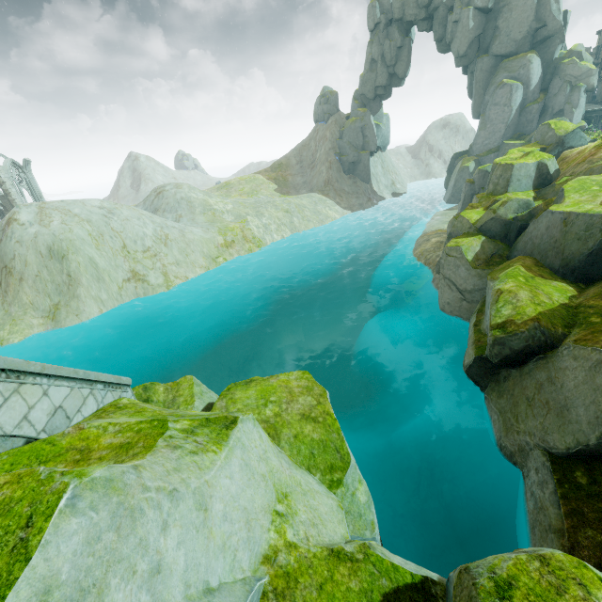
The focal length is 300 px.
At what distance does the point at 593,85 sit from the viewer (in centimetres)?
3653

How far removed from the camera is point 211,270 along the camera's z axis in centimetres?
3166

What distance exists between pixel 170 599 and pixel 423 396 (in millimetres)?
15132

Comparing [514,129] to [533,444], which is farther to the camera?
[514,129]

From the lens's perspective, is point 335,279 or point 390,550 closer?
point 390,550

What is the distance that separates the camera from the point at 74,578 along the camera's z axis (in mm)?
2100

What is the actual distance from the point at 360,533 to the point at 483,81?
5511 centimetres

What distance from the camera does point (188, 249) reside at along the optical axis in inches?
1231

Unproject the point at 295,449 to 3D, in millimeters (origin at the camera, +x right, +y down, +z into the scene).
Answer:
(-112, 3217, 6535)

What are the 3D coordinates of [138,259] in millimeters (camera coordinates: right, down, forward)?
(-15043, -3881, 27906)

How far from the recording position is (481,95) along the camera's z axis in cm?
4241

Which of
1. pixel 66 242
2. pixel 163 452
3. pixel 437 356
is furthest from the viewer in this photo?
pixel 66 242

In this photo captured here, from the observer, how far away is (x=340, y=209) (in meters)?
48.1

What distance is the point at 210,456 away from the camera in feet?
14.1

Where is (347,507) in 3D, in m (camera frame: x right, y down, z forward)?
(0.93, 4.13, 6.02)

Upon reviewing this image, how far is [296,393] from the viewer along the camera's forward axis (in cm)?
766

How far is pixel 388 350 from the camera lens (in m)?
19.9

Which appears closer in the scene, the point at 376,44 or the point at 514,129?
the point at 514,129

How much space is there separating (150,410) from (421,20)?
197ft

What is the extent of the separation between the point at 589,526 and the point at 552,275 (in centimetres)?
927

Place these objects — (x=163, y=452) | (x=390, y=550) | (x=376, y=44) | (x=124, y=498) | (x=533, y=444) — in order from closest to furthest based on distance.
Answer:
1. (x=124, y=498)
2. (x=163, y=452)
3. (x=533, y=444)
4. (x=390, y=550)
5. (x=376, y=44)

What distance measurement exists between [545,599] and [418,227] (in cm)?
3797

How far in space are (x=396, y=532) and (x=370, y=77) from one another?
2345 inches
